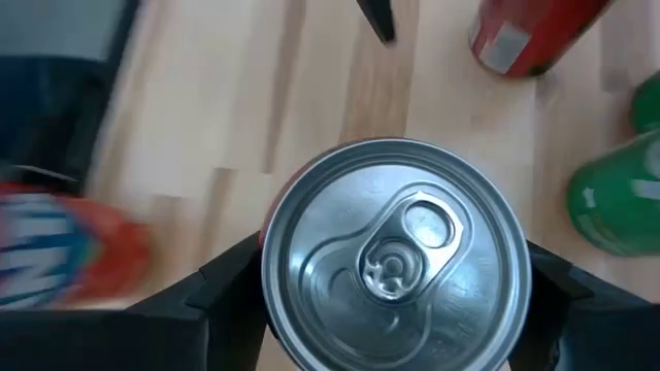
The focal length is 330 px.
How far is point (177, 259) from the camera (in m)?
0.230
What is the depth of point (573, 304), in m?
0.061
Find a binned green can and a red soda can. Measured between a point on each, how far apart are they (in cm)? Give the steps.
Binned green can: pixel (613, 197), depth ≈ 17.3 cm
Red soda can: pixel (74, 248), depth ≈ 16.6 cm
Difference in the image plane ≈ 27.8 cm
Depth difference = 17.3 - 16.6 = 0.7 cm
Distance = √(difference in the image plane² + depth difference²) = √(27.8² + 0.7²) = 27.8 cm
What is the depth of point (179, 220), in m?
0.236
